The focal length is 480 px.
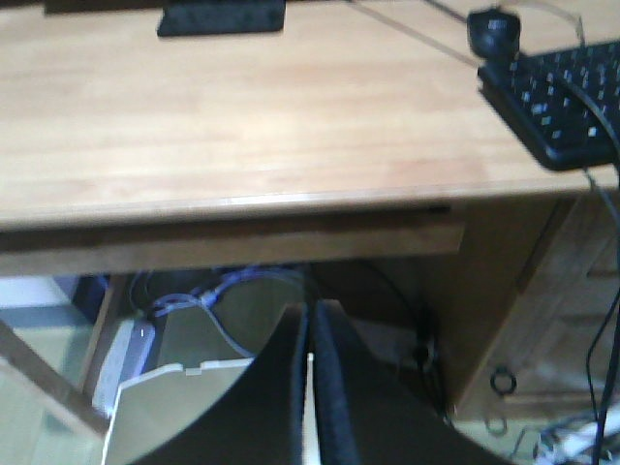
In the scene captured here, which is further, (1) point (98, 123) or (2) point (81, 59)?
(2) point (81, 59)

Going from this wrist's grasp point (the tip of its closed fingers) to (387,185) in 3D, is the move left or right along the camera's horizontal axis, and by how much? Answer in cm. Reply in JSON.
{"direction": "right", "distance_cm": 7.4}

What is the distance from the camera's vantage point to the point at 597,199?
0.488 m

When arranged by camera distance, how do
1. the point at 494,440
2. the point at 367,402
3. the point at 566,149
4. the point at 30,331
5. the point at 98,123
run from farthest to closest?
the point at 30,331 → the point at 494,440 → the point at 98,123 → the point at 566,149 → the point at 367,402

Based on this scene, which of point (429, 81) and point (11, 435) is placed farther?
point (11, 435)

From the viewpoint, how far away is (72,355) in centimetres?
118.3

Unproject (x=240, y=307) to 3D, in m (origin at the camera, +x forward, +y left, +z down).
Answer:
(1.265, 0.185, 0.238)

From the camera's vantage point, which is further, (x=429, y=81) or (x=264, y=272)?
(x=264, y=272)

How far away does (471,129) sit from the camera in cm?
51.2

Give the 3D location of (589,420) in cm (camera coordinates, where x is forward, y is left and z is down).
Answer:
(100.8, -58.1, 42.5)

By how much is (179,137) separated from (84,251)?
0.512 feet

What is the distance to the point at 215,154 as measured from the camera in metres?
0.495

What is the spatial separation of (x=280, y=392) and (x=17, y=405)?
127.9 cm

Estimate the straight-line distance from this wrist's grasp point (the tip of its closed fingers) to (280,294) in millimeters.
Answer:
1185

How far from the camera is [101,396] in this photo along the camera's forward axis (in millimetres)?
1073

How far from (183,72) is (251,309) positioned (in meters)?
0.786

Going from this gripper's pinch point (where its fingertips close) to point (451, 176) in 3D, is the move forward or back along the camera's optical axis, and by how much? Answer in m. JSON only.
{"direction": "forward", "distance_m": 0.345}

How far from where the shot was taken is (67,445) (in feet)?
3.412

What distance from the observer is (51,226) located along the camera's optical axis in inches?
18.12

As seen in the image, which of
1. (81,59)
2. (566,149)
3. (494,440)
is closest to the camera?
(566,149)

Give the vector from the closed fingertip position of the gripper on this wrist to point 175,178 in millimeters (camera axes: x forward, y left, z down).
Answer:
(353, 133, -69)

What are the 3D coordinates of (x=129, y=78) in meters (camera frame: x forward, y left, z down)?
(0.596, 0.225, -0.172)

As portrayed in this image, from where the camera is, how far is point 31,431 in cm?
105.7

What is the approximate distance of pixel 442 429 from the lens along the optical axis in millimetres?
67

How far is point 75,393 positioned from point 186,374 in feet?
1.483

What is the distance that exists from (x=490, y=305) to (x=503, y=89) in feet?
1.228

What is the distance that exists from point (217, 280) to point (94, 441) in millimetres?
465
